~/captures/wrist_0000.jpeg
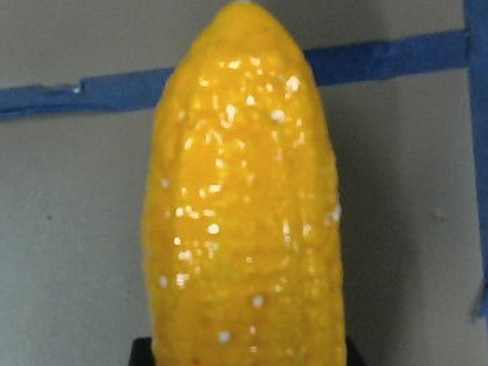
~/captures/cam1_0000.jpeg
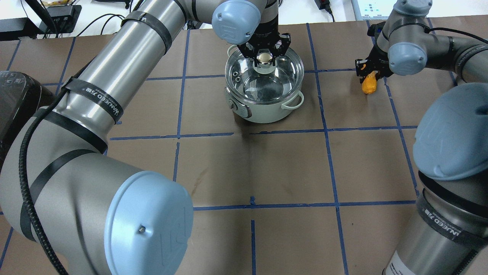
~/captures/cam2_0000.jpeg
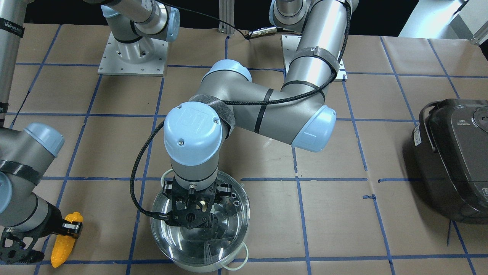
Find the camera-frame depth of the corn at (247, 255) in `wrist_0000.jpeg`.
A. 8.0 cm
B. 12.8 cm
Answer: B.
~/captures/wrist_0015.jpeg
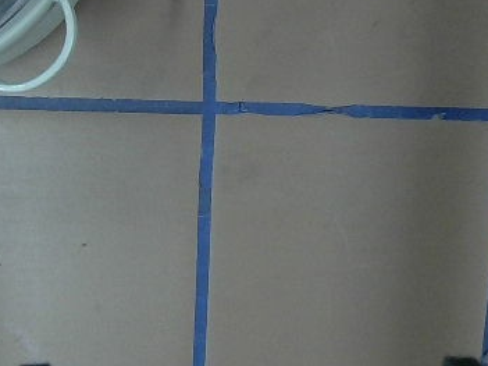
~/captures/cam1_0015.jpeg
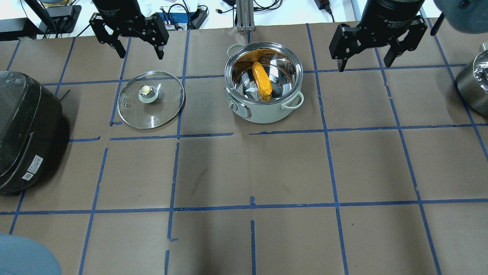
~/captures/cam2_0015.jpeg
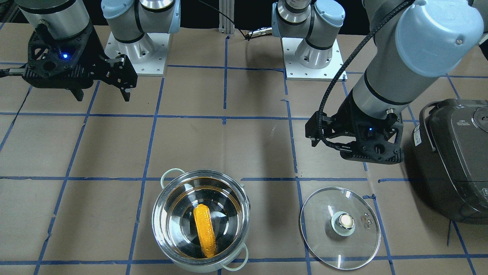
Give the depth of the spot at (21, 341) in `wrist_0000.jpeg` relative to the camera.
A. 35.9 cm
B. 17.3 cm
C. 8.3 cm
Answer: B.
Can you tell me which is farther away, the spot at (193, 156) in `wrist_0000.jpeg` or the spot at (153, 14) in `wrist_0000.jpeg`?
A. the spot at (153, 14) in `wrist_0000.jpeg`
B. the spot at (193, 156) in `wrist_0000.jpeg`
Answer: A.
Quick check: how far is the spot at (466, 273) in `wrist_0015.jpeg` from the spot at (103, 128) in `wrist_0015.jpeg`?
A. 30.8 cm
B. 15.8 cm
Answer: A.
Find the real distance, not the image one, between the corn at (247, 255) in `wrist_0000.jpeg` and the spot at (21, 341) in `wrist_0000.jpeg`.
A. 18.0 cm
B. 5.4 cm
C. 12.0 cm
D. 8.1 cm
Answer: D.
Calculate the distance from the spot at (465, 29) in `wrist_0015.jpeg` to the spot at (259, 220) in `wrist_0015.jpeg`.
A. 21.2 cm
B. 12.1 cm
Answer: A.
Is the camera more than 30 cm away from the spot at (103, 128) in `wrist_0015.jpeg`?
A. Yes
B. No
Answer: A.
